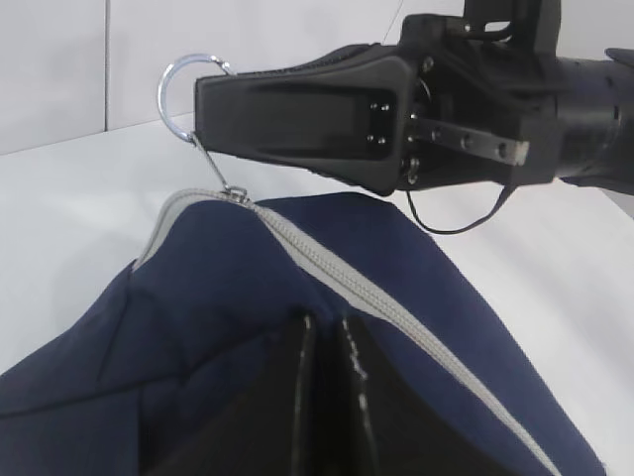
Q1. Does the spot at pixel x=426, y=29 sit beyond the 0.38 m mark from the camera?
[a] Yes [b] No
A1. b

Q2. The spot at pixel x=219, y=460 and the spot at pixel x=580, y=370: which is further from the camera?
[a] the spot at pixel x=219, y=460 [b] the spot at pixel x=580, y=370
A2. b

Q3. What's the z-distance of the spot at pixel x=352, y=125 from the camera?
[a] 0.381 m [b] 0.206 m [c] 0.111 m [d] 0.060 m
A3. b

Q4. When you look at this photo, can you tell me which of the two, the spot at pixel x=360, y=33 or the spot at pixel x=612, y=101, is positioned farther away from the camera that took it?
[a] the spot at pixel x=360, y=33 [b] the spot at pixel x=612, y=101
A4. a

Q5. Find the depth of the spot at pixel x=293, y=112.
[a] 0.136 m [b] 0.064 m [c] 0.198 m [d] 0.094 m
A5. c

